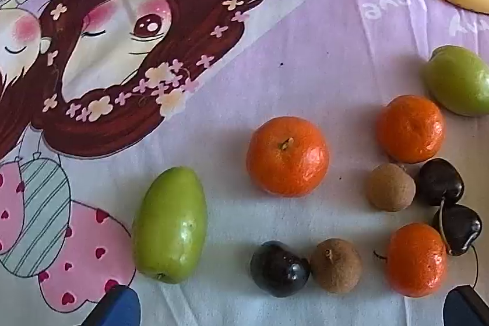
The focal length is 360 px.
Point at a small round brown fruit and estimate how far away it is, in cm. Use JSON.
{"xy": [336, 262], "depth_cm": 16.3}
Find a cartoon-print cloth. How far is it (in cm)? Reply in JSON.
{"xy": [105, 38], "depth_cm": 20.5}
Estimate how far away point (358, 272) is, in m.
0.165
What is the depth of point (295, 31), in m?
0.213
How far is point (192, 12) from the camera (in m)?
0.213
